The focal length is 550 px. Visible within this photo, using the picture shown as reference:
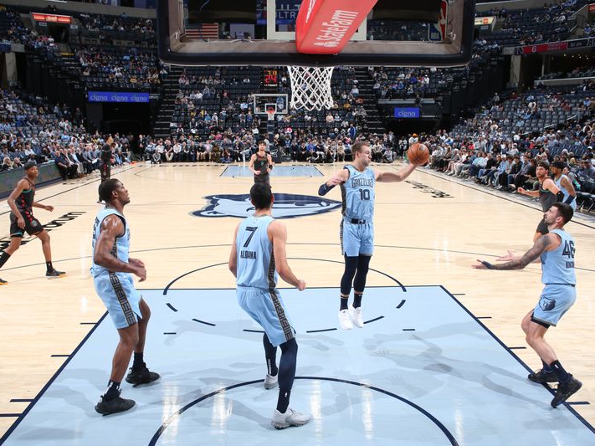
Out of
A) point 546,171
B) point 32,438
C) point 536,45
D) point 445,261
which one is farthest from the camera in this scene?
point 536,45

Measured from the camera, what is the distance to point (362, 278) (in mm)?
5553

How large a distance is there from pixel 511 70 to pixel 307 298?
33.9 meters

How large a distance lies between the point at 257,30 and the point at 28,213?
12.9 ft

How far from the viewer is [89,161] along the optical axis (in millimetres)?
22241

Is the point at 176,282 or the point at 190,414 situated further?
the point at 176,282

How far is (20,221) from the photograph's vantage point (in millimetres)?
7001

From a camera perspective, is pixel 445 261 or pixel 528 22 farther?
pixel 528 22

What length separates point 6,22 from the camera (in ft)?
109

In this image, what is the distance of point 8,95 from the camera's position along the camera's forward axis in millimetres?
28134

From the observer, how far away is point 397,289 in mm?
6886

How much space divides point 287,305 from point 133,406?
2594 millimetres

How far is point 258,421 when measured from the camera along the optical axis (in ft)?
12.5

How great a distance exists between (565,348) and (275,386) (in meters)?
2.75

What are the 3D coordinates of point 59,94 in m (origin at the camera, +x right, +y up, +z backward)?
(-13.81, 7.44, -31.93)

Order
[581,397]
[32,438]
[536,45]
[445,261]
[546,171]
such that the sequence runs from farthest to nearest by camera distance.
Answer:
[536,45] → [445,261] → [546,171] → [581,397] → [32,438]

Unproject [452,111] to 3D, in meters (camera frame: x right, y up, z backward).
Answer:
(9.41, 6.77, -33.76)

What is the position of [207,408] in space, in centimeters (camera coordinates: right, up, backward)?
(-65, -134, -398)

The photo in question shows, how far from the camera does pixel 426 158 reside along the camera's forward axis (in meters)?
5.75

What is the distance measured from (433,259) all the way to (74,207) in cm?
917

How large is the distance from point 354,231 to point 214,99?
2967 cm

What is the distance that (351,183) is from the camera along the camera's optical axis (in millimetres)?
5438
